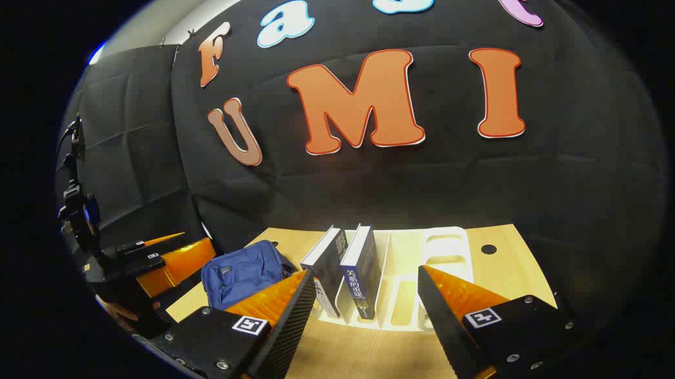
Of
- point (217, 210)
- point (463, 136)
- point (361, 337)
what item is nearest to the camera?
point (361, 337)

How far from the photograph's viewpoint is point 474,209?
60.9 cm

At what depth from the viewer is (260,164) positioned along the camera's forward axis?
2.561 ft

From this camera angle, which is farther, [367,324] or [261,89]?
[261,89]

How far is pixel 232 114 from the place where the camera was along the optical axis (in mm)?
663

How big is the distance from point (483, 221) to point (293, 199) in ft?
2.46

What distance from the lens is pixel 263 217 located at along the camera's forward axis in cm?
95.4

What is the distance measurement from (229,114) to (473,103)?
0.82 metres

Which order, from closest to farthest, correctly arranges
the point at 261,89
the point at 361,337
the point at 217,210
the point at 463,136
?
1. the point at 361,337
2. the point at 463,136
3. the point at 261,89
4. the point at 217,210

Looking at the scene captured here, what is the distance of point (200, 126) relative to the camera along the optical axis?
2.478 ft

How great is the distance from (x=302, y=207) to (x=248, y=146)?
35.3 cm

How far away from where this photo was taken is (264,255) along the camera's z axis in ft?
2.13

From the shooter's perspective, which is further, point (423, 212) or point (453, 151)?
point (423, 212)

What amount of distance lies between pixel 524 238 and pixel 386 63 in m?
0.91

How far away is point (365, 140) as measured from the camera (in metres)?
0.60

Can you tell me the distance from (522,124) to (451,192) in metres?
0.35

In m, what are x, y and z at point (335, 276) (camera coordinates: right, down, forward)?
(-0.008, 0.224, 0.433)

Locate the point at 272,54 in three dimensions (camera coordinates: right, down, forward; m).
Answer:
(-0.224, -0.489, 0.512)

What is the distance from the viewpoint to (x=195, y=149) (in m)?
0.84

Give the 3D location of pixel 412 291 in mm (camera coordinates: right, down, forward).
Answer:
(199, 322, 484)

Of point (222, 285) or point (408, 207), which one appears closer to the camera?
point (222, 285)

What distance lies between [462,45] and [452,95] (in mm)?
183

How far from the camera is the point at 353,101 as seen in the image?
538 mm
